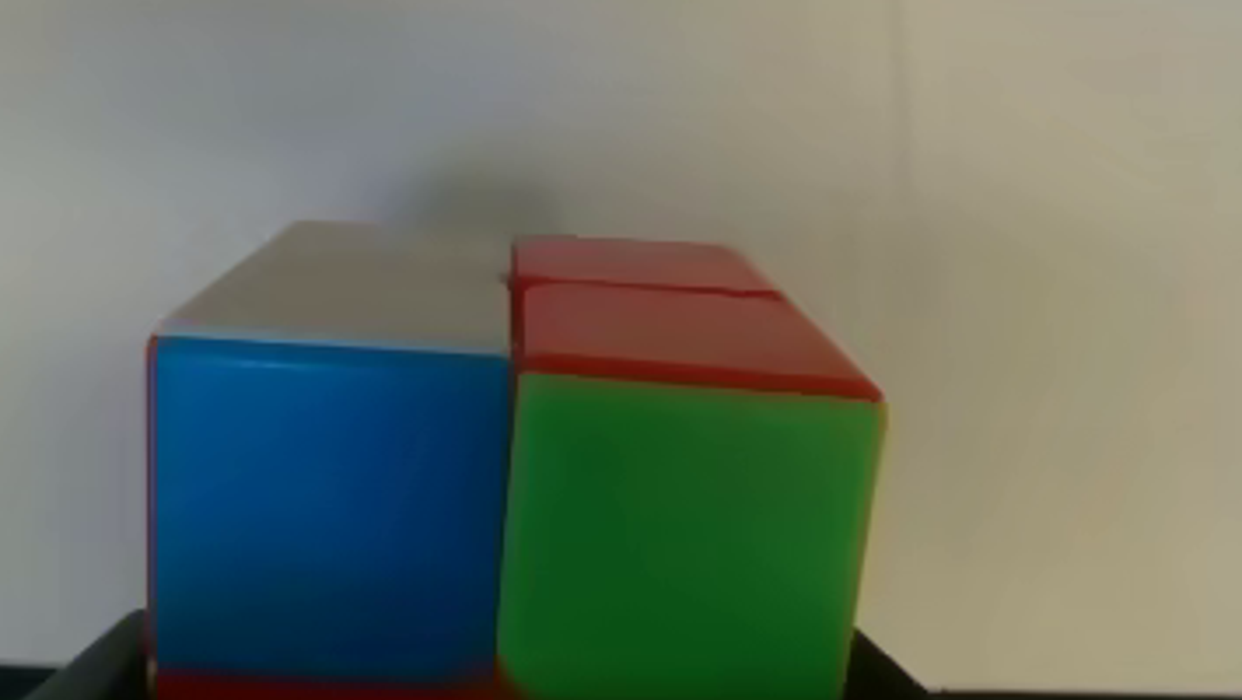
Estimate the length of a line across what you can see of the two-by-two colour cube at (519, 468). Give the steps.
Physical span ≈ 4.7 cm
Endpoints: (156, 449), (869, 488)
Span in the image = √((869 − 156)² + (488 − 449)²) = 714 px
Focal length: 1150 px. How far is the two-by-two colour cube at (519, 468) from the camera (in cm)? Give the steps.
Depth = focal length × physical span ÷ span in the image = 1150 × 4.7 ÷ 714 = 7.6 cm
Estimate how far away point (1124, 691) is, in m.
0.180
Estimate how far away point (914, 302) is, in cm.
19.3
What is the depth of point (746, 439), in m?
0.075
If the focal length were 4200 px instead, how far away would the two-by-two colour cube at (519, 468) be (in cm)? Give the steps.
Depth = focal length × physical span ÷ span in the image = 4200 × 4.7 ÷ 714 = 27.6 cm
